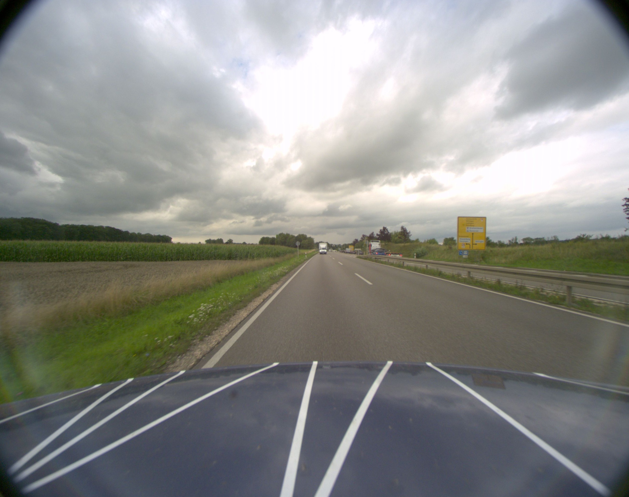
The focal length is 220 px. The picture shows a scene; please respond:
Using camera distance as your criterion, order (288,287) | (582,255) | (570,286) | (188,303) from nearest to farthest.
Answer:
(570,286), (188,303), (288,287), (582,255)

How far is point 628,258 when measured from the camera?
17635 mm

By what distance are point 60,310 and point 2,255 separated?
31112mm

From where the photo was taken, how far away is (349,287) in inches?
366

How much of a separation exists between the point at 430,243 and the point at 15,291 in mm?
61352

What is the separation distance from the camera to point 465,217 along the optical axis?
28306 mm

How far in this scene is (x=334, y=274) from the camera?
13.8 meters

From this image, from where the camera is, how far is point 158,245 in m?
28.3

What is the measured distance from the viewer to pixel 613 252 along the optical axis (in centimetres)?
1865

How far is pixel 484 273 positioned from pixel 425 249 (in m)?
35.6

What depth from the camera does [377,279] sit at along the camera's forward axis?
37.4 feet

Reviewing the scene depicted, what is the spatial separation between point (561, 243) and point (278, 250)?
3401 centimetres

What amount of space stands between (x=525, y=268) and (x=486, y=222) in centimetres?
808

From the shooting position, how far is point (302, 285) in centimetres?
1015

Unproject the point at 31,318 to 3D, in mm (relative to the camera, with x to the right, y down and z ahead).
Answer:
(-5993, 1433, 4655)

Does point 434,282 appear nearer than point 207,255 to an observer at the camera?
Yes

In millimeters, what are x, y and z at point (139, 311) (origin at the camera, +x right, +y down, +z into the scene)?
(-5244, 1791, 6587)

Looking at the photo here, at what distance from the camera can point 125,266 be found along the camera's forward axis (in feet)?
60.3

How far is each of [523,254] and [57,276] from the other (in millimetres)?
40210

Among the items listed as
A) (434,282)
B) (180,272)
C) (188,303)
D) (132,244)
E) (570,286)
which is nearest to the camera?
(570,286)

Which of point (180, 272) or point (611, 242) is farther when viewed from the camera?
point (611, 242)

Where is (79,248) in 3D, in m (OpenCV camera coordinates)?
(-26.16, -0.26, 24.45)

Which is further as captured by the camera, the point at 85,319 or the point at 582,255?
the point at 582,255
